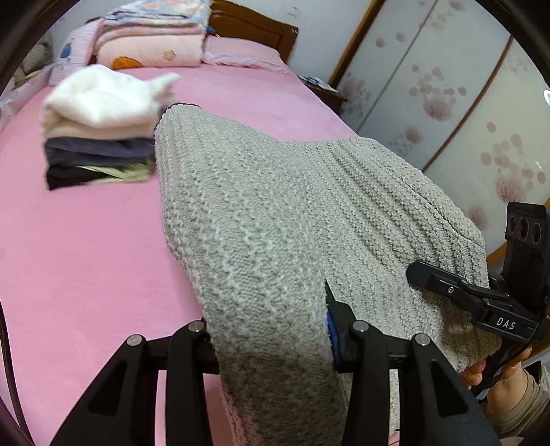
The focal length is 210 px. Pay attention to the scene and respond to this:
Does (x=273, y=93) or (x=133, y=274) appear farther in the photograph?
(x=273, y=93)

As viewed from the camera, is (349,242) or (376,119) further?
(376,119)

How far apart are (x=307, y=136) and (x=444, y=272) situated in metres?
0.626

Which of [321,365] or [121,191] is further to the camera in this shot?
[121,191]

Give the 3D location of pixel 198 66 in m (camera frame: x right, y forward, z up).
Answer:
(-0.429, 0.920, 0.895)

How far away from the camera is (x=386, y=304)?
145mm

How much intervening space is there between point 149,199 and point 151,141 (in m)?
0.106

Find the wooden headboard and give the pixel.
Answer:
(255,29)

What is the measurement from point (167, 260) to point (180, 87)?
2.440 feet

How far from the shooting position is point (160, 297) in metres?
0.225

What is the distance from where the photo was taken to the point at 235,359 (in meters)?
0.063

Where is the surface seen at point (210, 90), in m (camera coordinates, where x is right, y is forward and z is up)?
(-0.252, 0.700, 0.525)

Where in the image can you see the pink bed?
[85,256]

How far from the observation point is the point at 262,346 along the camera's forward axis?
65 mm

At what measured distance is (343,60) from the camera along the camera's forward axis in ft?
5.177

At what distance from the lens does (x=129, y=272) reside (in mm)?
228

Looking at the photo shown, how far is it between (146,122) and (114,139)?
0.068 m

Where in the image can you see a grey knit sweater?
(262, 211)

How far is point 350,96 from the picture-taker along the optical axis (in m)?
1.674

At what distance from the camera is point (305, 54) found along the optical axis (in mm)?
1483
